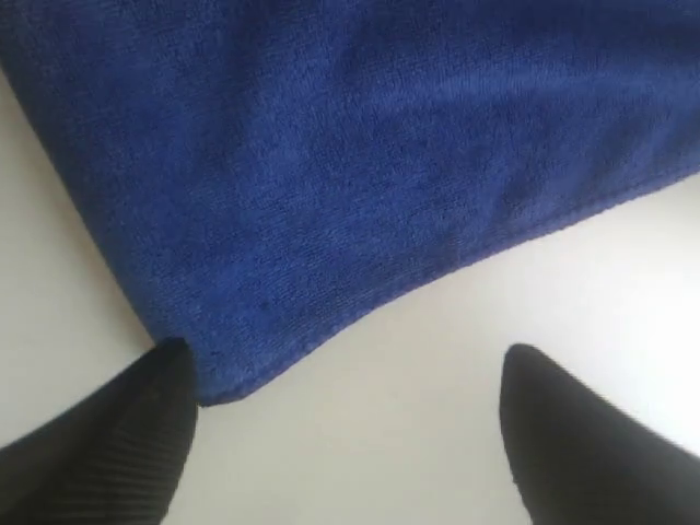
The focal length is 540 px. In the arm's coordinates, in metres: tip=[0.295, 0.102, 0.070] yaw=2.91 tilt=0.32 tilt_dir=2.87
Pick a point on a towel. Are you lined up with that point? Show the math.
Towel: pixel (278, 164)
Going straight down, the gripper lands at: (290, 279)
Offset right in the image ≈ -0.002 m
Offset up in the image ≈ 0.035 m
Image right, in the arm's axes = (cos(yaw), sin(yaw)) = (cos(2.91), sin(2.91)) = (-0.973, 0.230)
Image up, in the arm's axes = (-sin(yaw), cos(yaw)) = (-0.230, -0.973)
Move = offset right × image right + offset up × image up = -0.002 × (-0.973, 0.230) + 0.035 × (-0.230, -0.973) = (-0.006, -0.035) m
Target = tip + move = (0.295, 0.102) + (-0.006, -0.035) = (0.289, 0.067) m
Length of the move = √((-0.006)² + (-0.035)²) = 0.036 m
Lined up (within 0.02 m)? 0.036 ≥ 0.02, so no
